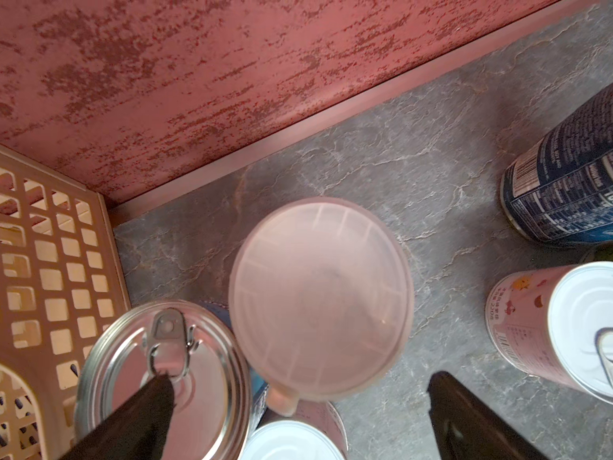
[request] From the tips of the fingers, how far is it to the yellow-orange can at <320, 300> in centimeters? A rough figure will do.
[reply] 3
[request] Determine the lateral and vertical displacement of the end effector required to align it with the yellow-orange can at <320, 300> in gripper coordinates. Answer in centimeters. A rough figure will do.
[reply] right 1, up 3
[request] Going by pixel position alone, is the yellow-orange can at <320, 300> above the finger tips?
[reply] yes
